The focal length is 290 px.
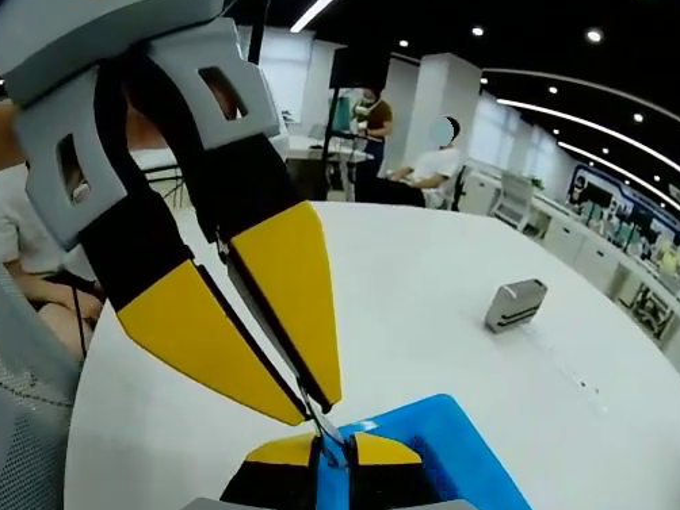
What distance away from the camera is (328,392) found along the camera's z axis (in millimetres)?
66

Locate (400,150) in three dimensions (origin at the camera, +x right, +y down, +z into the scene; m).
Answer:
(1.004, -1.769, 4.505)

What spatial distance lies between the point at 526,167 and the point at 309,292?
6.159m

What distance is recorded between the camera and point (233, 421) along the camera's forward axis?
0.639 ft

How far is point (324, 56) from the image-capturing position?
3.640 m

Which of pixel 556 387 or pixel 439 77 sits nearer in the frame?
pixel 556 387

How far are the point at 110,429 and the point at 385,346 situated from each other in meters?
0.298

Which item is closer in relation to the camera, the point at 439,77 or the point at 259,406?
the point at 259,406

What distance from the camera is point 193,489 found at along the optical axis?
0.132 meters

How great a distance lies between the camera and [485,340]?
0.341 meters

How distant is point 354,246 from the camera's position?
528 millimetres

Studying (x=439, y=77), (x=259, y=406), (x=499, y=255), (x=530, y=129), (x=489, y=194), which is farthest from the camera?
(x=530, y=129)

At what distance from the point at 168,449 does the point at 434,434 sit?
0.213 metres

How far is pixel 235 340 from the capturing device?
0.188ft

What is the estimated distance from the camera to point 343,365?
0.894ft

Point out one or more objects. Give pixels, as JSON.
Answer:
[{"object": "tweezers", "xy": [324, 432]}]

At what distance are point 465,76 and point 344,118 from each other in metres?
3.056

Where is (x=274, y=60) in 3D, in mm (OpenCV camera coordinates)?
(-945, -2990, 3499)
